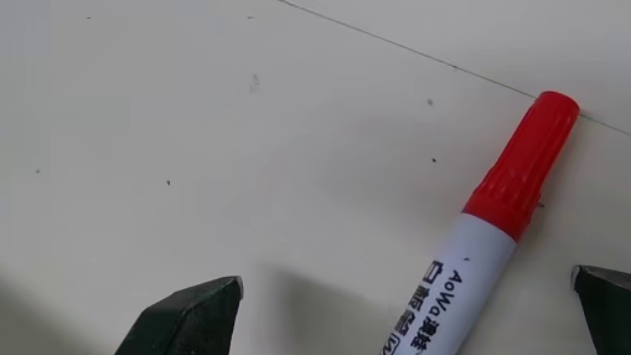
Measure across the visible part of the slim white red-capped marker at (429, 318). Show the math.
Physical size: about 1.3 cm
Edges: (407, 306), (464, 338)
Size in pixels = sqrt((464 - 407)^2 + (338 - 306)^2) = 65 px
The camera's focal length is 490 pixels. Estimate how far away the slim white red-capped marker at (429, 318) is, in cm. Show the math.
Distance from the camera = focal length * physical size / size in pixels = 490 * 1.3 / 65 = 9.8 cm
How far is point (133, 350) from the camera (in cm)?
6.7
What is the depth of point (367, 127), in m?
0.127
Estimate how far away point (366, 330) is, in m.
0.113
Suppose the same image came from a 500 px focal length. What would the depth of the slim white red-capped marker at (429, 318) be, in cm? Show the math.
Distance from the camera = focal length * physical size / size in pixels = 500 * 1.3 / 65 = 10.0 cm
